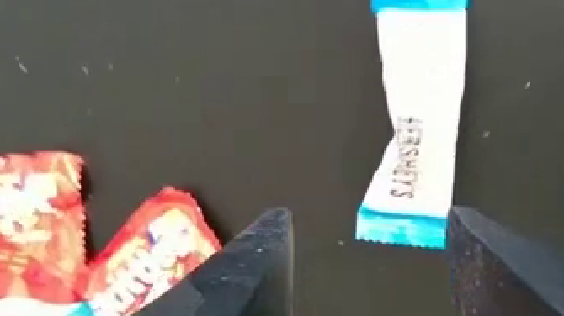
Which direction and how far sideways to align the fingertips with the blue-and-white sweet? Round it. From here, 0.02 m right.
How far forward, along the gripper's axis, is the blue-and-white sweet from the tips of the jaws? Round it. I'd say 0.08 m.
